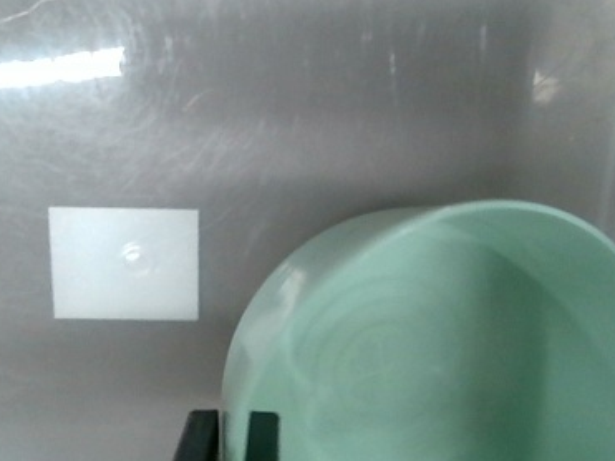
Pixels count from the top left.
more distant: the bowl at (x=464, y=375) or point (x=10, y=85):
bowl at (x=464, y=375)
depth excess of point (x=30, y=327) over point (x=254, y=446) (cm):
4.6
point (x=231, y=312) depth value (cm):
19.1
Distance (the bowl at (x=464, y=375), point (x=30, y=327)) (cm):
13.2
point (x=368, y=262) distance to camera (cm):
18.5
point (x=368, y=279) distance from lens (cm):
18.7
